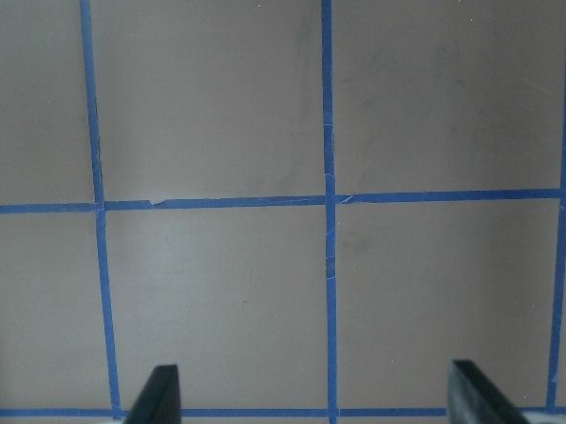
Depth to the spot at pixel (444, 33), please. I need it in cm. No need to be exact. 43 centimeters
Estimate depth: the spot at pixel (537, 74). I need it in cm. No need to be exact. 44 centimeters
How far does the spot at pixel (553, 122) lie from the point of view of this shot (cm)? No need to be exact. 44 centimeters
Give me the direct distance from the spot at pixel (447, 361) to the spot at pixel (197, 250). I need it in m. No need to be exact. 0.30 meters
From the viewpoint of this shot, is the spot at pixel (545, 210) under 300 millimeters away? No
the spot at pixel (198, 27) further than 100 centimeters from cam No
